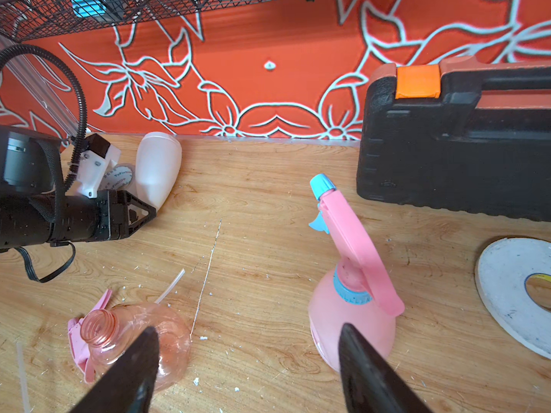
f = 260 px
From the camera's view, to catch the white tape roll before it topples sideways into the pink-and-blue nozzle, put the support on its left or right side? Format: JSON
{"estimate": "left"}
If the only one of the pink-and-blue nozzle and the white tape roll left unmoved is the one nearest the lens, is the white tape roll left unmoved? Format: JSON
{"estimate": "no"}
Suppose a radar at the camera lens pinged once. Would the echo off the white tape roll arrive after the echo off the pink-and-blue nozzle? Format: JSON
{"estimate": "yes"}
Nudging the pink-and-blue nozzle sideways with fingers on its right side in the camera's view: away from the gripper or toward the gripper? Format: JSON
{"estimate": "toward the gripper"}
Which piece, right or left, would the pink bottle located at (331, 317) land in if the picture were sliced top to bottom at a point between the pink bottle located at (331, 317) and the white tape roll? Format: JSON
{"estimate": "left"}
Reading the photo row by row from the top, which of the pink bottle located at (331, 317) or the pink-and-blue nozzle would you reach first? Format: JSON
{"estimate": "the pink-and-blue nozzle"}
